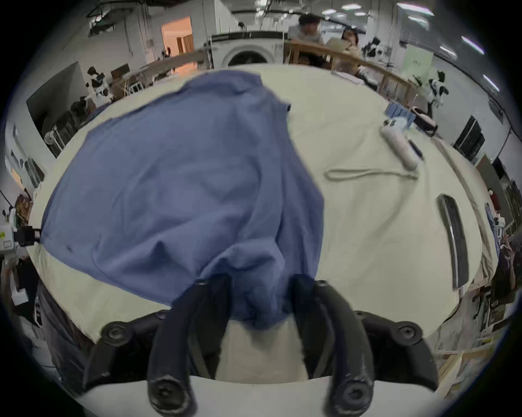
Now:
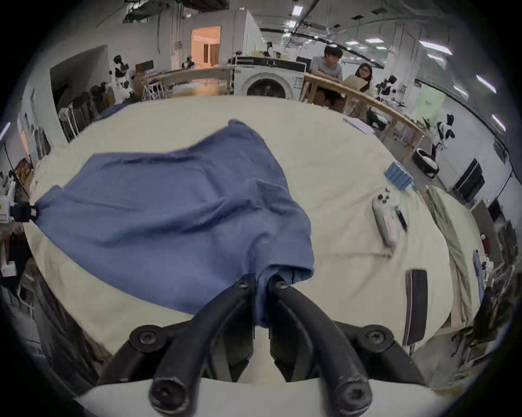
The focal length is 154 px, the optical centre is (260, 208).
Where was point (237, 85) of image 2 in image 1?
[216, 62]
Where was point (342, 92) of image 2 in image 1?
[326, 54]
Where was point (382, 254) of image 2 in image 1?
[406, 175]
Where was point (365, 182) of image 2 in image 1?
[366, 114]
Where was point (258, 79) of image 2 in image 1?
[237, 53]
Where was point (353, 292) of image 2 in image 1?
[389, 215]
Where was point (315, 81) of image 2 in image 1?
[296, 46]
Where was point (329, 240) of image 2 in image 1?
[342, 156]
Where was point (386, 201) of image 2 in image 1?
[393, 124]
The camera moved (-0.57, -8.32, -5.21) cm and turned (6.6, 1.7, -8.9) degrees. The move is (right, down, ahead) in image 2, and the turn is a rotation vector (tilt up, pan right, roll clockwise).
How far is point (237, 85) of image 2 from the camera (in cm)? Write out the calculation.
Same point in image 1: (216, 62)
Lens distortion: too large to triangulate
Depth: about 105.7 cm
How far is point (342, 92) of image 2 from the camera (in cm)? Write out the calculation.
Same point in image 1: (326, 54)
Lens distortion: too large to triangulate
Depth: about 100.0 cm
